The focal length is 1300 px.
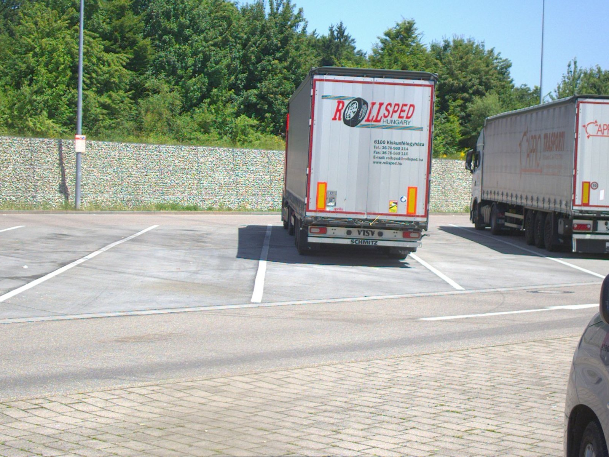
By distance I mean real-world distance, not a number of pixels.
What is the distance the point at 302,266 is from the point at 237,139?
32217 mm

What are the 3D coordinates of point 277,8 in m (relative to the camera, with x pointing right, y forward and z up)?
(-1.31, 63.65, 10.64)

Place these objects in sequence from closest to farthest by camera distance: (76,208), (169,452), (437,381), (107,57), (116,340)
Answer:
(169,452) < (437,381) < (116,340) < (76,208) < (107,57)

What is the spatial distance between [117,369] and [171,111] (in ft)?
146

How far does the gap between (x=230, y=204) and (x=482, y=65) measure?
23.6 m

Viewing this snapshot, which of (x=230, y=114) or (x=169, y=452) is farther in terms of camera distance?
(x=230, y=114)

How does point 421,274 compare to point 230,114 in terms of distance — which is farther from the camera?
point 230,114

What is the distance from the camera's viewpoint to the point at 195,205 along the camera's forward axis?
5119 cm

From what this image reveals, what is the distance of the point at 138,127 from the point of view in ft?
180

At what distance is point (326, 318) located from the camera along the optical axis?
16560mm

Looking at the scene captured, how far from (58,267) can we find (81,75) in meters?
28.9

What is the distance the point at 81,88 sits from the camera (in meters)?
51.8

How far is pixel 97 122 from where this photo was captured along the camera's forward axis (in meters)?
52.1

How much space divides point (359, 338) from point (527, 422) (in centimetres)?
561

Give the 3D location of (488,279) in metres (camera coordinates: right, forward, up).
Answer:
(3.50, 24.79, -0.95)

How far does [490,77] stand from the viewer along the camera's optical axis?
7125 cm

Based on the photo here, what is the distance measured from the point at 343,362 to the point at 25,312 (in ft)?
20.3

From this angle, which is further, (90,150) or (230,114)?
(230,114)

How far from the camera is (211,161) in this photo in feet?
175

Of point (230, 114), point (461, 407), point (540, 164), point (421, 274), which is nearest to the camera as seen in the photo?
point (461, 407)

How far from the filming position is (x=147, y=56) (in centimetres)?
5583

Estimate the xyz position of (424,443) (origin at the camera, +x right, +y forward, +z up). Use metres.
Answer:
(0.70, 7.64, -1.25)

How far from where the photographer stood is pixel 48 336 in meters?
14.0
